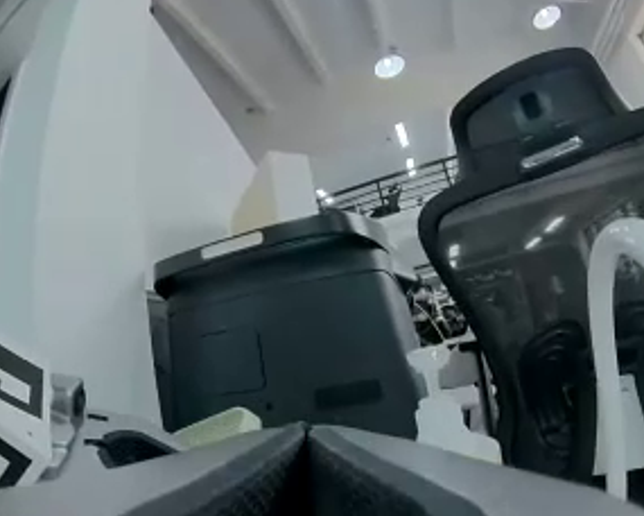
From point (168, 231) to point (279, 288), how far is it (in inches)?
65.15

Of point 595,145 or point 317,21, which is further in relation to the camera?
point 317,21

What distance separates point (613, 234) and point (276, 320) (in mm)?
566

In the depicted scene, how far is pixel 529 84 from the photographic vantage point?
1.528 feet

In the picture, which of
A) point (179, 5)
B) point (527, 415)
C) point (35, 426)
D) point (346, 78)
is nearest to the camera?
point (35, 426)

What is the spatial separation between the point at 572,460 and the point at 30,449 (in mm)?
704

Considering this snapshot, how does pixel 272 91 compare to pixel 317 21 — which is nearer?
pixel 317 21

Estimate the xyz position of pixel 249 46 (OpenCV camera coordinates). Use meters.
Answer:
(-1.181, -3.529, 5.076)

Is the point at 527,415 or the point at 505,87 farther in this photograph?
the point at 527,415

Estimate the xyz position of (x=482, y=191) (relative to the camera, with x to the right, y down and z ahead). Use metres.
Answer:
(0.272, -0.112, 0.547)

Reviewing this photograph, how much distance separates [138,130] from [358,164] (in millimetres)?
5730

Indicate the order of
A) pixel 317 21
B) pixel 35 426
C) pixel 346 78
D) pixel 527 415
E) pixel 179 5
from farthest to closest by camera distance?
pixel 346 78 > pixel 317 21 > pixel 179 5 > pixel 527 415 > pixel 35 426

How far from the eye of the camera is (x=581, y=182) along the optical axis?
0.461 metres

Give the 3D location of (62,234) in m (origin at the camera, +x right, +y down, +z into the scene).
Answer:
(-0.447, -0.040, 0.499)

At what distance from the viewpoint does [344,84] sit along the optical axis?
19.569 feet

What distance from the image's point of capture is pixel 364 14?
4.776 metres

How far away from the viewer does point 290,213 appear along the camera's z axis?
1850mm

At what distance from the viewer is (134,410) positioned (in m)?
0.554

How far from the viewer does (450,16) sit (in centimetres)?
482.9

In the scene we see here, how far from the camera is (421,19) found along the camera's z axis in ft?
15.920

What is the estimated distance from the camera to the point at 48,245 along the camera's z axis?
470 mm

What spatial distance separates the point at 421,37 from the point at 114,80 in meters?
6.059

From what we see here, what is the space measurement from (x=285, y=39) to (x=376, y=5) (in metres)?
1.560
